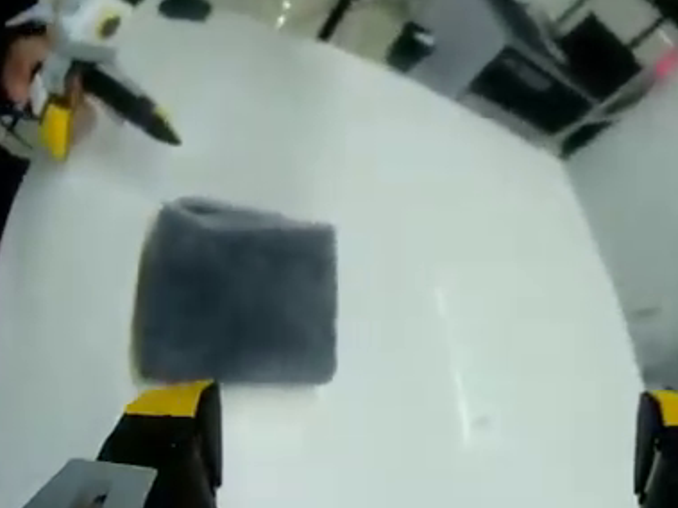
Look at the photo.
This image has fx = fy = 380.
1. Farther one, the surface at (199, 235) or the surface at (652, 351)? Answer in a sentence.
Seen from the camera, of the surface at (199, 235) and the surface at (652, 351) the further one is the surface at (652, 351).
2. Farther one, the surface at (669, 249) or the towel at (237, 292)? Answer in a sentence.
Seen from the camera, of the surface at (669, 249) and the towel at (237, 292) the further one is the surface at (669, 249).
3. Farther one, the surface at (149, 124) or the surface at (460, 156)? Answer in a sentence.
Seen from the camera, of the surface at (149, 124) and the surface at (460, 156) the further one is the surface at (460, 156).
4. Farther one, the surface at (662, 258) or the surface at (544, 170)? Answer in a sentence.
Seen from the camera, of the surface at (662, 258) and the surface at (544, 170) the further one is the surface at (662, 258).
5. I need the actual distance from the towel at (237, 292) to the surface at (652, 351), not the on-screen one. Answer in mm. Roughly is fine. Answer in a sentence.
Measured point to point, the towel at (237, 292) and the surface at (652, 351) are 2639 mm apart.
